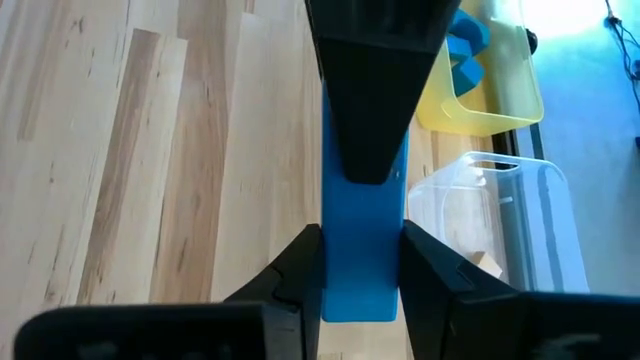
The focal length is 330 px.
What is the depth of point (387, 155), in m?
0.089
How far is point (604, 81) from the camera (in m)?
2.244
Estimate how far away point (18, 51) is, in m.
0.243
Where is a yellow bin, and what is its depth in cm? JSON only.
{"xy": [485, 114], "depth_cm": 33.9}
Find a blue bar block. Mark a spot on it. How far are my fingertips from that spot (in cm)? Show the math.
Where the fingertips would meet: pixel (357, 235), depth ≈ 10.9 cm
Blue bar block: pixel (363, 208), depth ≈ 9.3 cm
Forward = object depth - fingertip depth = 9.3 - 10.9 = -1.6 cm
Right of the fingertips ≈ 0.0 cm
Down from the fingertips ≈ -1.0 cm
Straight-line distance = √(forward² + right² + down²) = √((-1.6)² + 0.0² + (-1.0)²) = 1.9 cm
